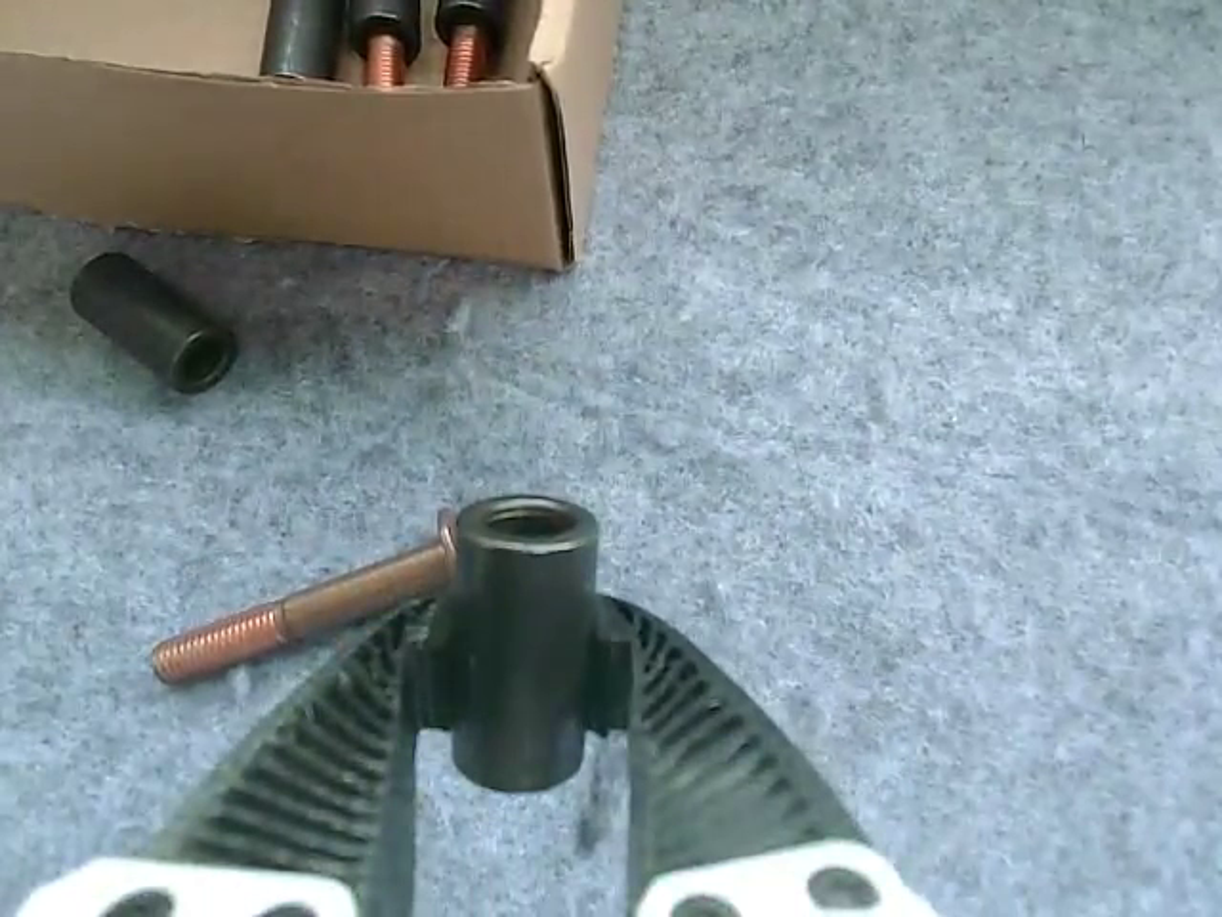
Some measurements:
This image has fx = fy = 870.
Quick check: width of the loose black sleeve at (157, 325)?
A. 0.018 metres
B. 0.032 metres
A

From the camera, how far is the loose black sleeve at (157, 325)?
A. 0.123 metres
B. 0.191 metres
B

When you look at this picture and think about how far things are from the camera, which would you say is nearer, the brown cardboard box or the short black cylindrical metal sleeve at (518, 574)?
A. the short black cylindrical metal sleeve
B. the brown cardboard box
A

